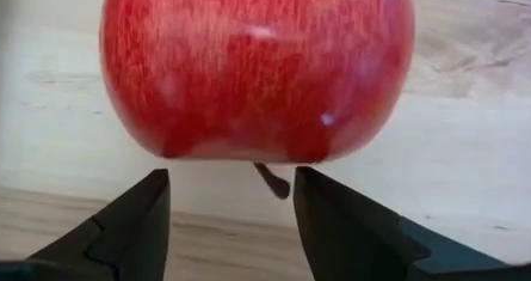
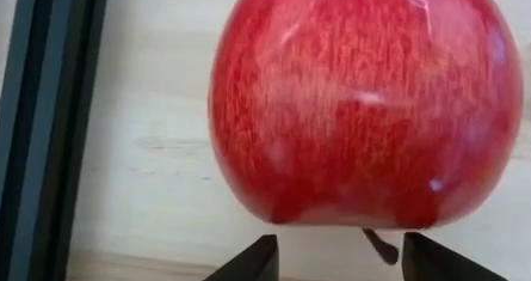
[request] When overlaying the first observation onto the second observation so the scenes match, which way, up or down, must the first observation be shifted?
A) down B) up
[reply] A)
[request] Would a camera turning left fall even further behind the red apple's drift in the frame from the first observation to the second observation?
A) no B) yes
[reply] B)
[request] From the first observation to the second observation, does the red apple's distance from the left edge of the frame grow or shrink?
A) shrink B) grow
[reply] B)
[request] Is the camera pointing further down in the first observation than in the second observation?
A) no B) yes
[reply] B)
